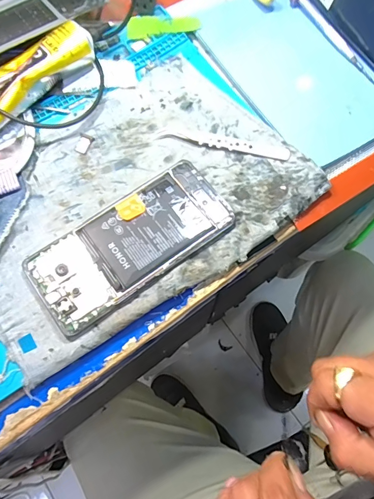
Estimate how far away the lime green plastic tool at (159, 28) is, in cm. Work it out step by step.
Edges: (126, 29), (201, 24)
Real span across the view ≈ 7.2 cm
Span in the image = √((201 − 126)² + (29 − 24)²) = 75 px
Focal length ≈ 380 px
Depth = focal length × real span / span in the image = 380 × 7.2 / 75 = 36.5 cm
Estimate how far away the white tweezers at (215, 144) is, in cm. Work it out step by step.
Edges: (160, 133), (290, 156)
Real span across the view ≈ 11.7 cm
Span in the image = √((290 − 160)² + (156 − 133)²) = 132 px
Depth = focal length × real span / span in the image = 380 × 11.7 / 132 = 33.7 cm
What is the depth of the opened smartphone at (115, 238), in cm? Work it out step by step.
Edges: (42, 304), (212, 187)
Real span across the view ≈ 16.5 cm
Span in the image = √((212 − 42)² + (304 − 187)²) = 206 px
Depth = focal length × real span / span in the image = 380 × 16.5 / 206 = 30.4 cm
